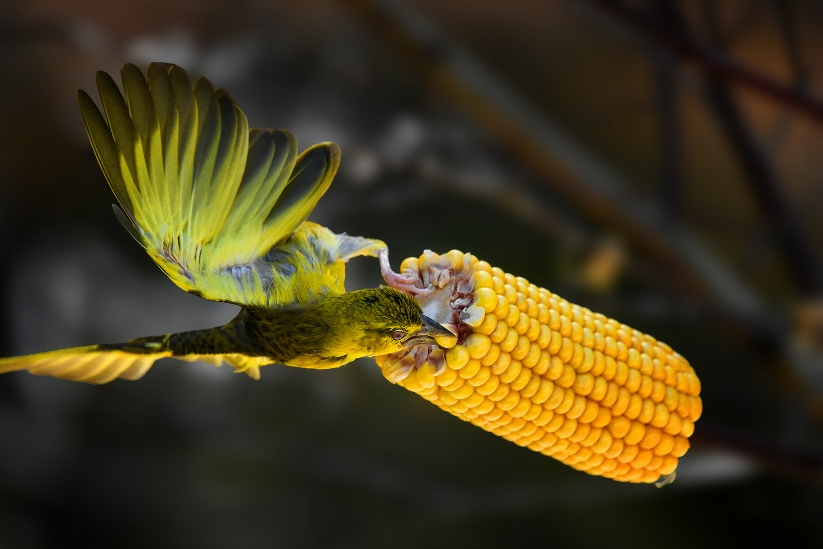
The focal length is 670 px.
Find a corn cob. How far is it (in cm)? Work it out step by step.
Pixel: (548, 371)
Opposite edges: (402, 272), (686, 440)
Span in pixels = √((686 − 402)² + (440 − 272)²) = 330 px
True span ≈ 10.5 cm
Distance = focal length × true span ÷ span in pixels = 670 × 10.5 ÷ 330 = 21.3 cm
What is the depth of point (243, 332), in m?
0.20
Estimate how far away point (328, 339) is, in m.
0.19
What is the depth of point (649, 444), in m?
0.23
